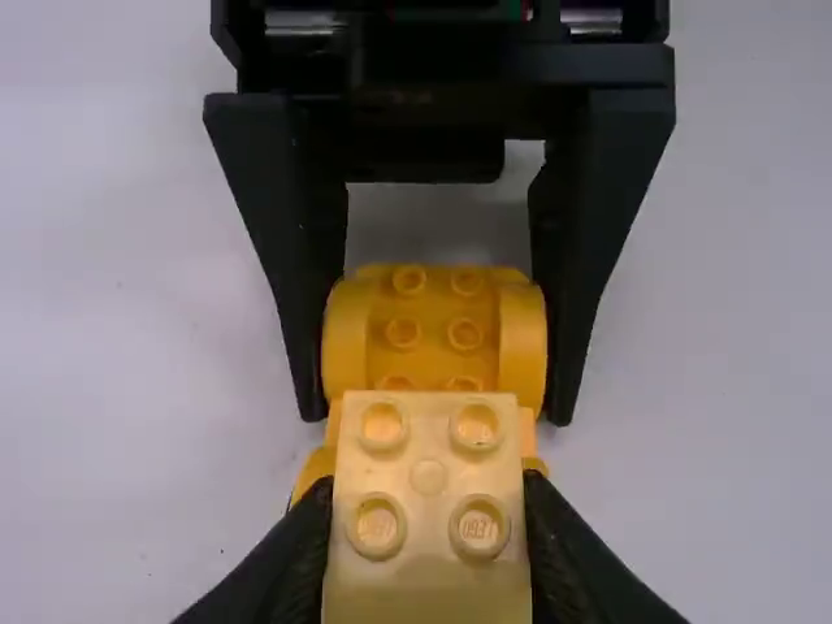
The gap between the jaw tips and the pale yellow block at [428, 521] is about 1.4 cm.
